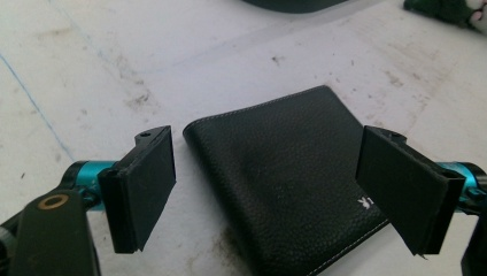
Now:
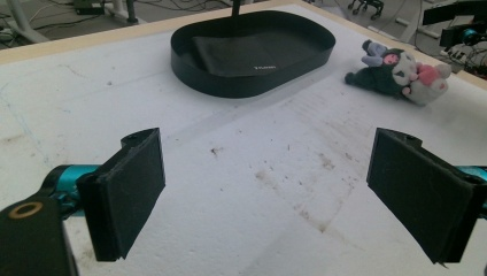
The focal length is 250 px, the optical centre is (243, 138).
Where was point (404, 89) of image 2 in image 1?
[475, 14]
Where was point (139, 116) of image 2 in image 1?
[190, 21]
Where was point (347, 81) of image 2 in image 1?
[406, 6]
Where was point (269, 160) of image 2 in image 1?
[334, 72]
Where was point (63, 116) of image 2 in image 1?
[110, 15]
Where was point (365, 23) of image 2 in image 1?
out of view
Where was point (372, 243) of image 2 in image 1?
[452, 155]
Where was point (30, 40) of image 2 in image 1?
out of view
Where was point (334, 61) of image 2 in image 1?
out of view
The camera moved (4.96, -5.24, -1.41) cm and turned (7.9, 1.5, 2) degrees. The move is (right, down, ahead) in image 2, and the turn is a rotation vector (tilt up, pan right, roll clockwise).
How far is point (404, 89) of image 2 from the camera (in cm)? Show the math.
Same point in image 1: (475, 14)
Lens distortion: small
Without the rotation = (475, 14) rotated by (-7.9, -1.5, -2) degrees = (447, 50)
Parallax in x = 447 - 404 = 43 px
Pixels from centre = 447 - 243 = 204 px
Depth = (focal length * move right - pixels from centre * move ahead) / parallax = (250 * 4.96 - 204 * (-1.41)) / 43 = (1240 - (-287.64)) / 43 = 1527.64 / 43 = 35.5 cm
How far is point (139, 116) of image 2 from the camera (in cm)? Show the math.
Same point in image 1: (190, 21)
Lens distortion: small
Without the rotation = (190, 21) rotated by (-7.9, -1.5, -2) degrees = (183, 62)
Parallax in y = 62 - 116 = -54 px
Pixels from centre = 62 - 138 = -76 px
Depth = (focal length * move down - pixels from centre * move ahead) / parallax = (250 * (-5.24) - (-76) * (-1.41)) / (-54) = (-1310 - 107.16) / (-54) = -1417.16 / (-54) = 26.2 cm
